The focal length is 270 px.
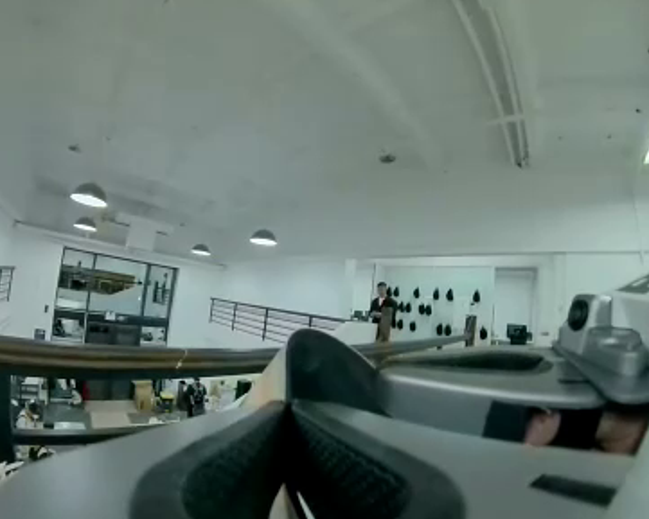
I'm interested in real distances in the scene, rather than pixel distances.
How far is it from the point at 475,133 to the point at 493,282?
320.8cm

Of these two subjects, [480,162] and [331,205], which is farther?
[331,205]

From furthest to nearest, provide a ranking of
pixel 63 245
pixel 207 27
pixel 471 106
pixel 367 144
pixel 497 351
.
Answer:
pixel 63 245
pixel 367 144
pixel 471 106
pixel 207 27
pixel 497 351

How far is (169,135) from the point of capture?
3.140m

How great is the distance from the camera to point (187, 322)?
603.4 cm

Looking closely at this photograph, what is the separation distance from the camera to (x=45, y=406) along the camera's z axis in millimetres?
3400

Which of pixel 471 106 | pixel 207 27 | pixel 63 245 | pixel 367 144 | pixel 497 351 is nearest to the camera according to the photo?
pixel 497 351

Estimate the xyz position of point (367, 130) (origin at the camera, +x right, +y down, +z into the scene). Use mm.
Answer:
(582, -1653, 3313)

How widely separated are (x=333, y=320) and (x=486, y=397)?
17.326ft

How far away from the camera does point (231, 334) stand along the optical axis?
6010mm

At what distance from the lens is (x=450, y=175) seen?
160.58 inches

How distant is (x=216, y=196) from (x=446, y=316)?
5.217 metres

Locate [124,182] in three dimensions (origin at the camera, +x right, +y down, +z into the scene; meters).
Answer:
(-3.577, -1.460, 4.006)

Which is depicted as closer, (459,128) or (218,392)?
(459,128)

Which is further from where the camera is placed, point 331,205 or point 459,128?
point 331,205

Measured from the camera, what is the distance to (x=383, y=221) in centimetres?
449.1

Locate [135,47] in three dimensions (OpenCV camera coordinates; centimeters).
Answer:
(-172.4, -209.7, 181.8)

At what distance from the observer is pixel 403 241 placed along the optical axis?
4356 millimetres

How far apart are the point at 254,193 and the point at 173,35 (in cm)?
310.8

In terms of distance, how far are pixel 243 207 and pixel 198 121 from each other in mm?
2400

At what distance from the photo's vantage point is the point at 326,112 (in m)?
3.020

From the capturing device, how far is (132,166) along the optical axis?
360.6 cm

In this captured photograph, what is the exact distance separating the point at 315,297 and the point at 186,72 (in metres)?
4.486
